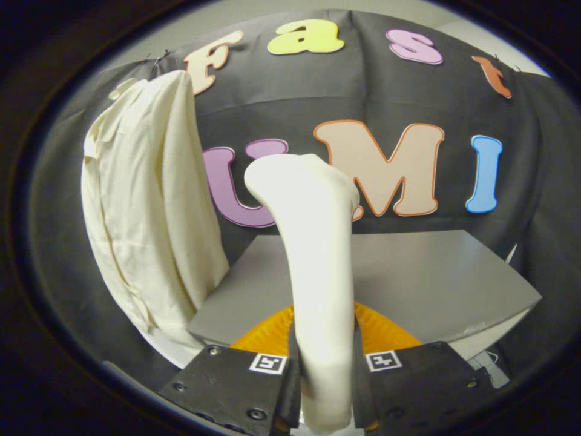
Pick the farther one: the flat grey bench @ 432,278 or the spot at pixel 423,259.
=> Farther: the spot at pixel 423,259
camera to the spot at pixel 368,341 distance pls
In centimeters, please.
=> Roughly 7.4 cm.
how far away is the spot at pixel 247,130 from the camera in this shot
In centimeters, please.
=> The depth is 49.4 cm.
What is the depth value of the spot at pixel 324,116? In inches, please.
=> Somewhere near 17.5 in.
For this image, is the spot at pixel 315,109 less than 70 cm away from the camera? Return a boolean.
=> True
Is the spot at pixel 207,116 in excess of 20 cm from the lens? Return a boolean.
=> True
